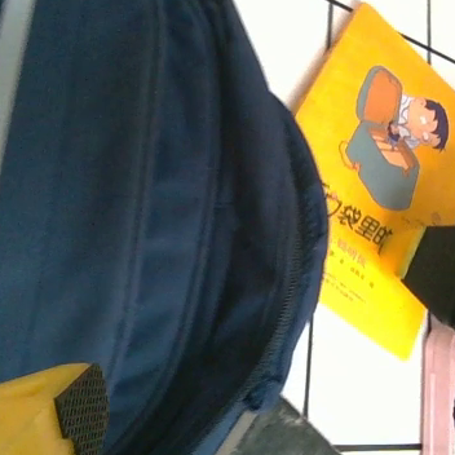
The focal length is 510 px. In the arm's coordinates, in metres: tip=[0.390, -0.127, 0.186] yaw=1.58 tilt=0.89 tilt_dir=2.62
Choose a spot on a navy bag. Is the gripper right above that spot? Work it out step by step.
Navy bag: at (153, 248)
Going straight down, the gripper lands at: (113, 368)
Offset right in the image ≈ 0.012 m
Offset up in the image ≈ 0.045 m
Image right, in the arm's axes = (cos(yaw), sin(yaw)) = (cos(1.58), sin(1.58)) = (-0.009, 1.000)
Image up, in the arm's axes = (-sin(yaw), cos(yaw)) = (-1.000, -0.009)
Move = offset right × image right + offset up × image up = 0.012 × (-0.009, 1.000) + 0.045 × (-1.000, -0.009) = (-0.045, 0.012) m
New position = tip + move = (0.390, -0.127) + (-0.045, 0.012) = (0.345, -0.115) m
Distance to move = √((-0.045)² + 0.012²) = 0.047 m
Lined up (within 0.02 m)? 0.047 ≥ 0.02, so no
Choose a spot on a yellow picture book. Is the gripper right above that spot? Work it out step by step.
Yellow picture book: at (394, 138)
Going straight down, the gripper lands at: (113, 368)
Offset right in the image ≈ 0.195 m
Offset up in the image ≈ 0.149 m
Image right, in the arm's axes = (cos(yaw), sin(yaw)) = (cos(1.58), sin(1.58)) = (-0.009, 1.000)
Image up, in the arm's axes = (-sin(yaw), cos(yaw)) = (-1.000, -0.009)
Move = offset right × image right + offset up × image up = 0.195 × (-0.009, 1.000) + 0.149 × (-1.000, -0.009) = (-0.151, 0.194) m
New position = tip + move = (0.390, -0.127) + (-0.151, 0.194) = (0.239, 0.067) m
Distance to move = √((-0.151)² + 0.194²) = 0.246 m
Lined up (within 0.02 m)? 0.246 ≥ 0.02, so no
